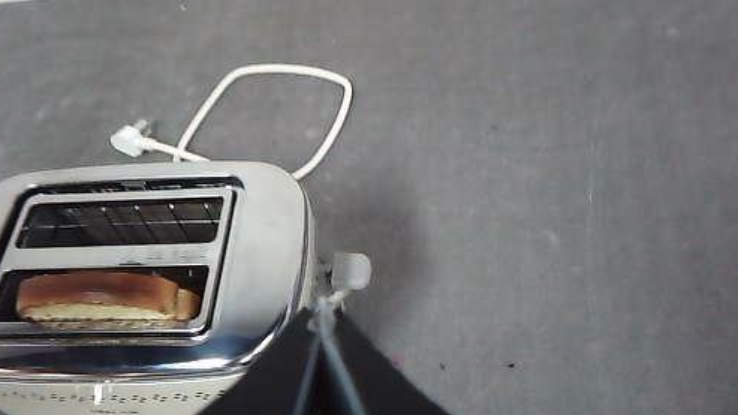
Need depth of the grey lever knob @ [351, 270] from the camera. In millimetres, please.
Roughly 444 millimetres.
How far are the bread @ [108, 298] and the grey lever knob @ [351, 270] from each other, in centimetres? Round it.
15 centimetres
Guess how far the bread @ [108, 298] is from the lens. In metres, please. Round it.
Its depth is about 0.37 metres.
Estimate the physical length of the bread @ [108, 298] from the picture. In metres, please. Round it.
0.10 metres end to end.
